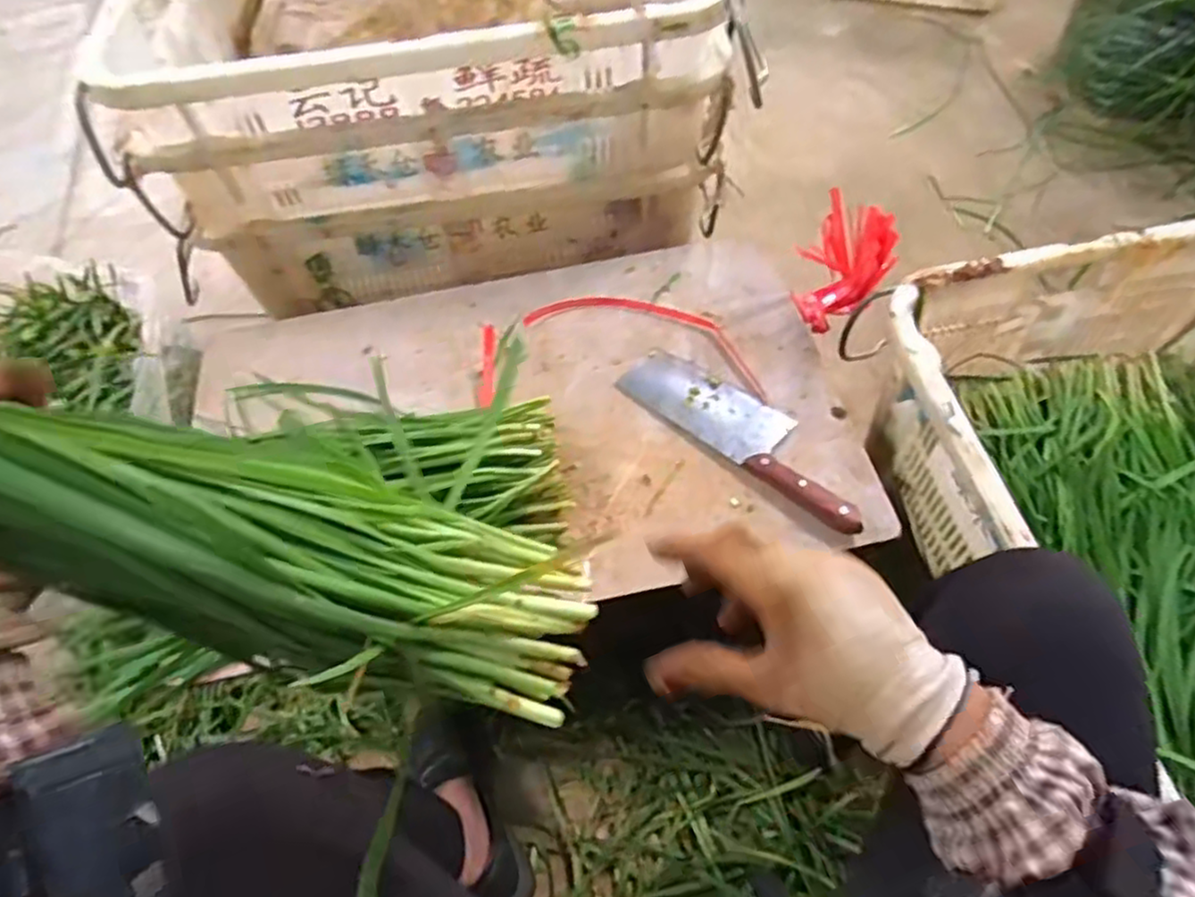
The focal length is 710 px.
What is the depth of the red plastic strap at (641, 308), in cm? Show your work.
Opposite edges: (523, 316), (766, 393)
Real size across the line of sight ~ 28.4 cm
Size in pixels = sqrt((766 - 523)**2 + (393 - 316)**2) = 255 px
Depth = focal length * real size / size in pixels = 710 * 28.4 / 255 = 79.1 cm
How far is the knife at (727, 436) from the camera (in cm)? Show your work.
Opposite edges: (623, 373), (862, 525)
Real size across the line of sight ~ 28.3 cm
Size in pixels = sqrt((862 - 623)**2 + (525 - 373)**2) = 283 px
Depth = focal length * real size / size in pixels = 710 * 28.3 / 283 = 71.0 cm
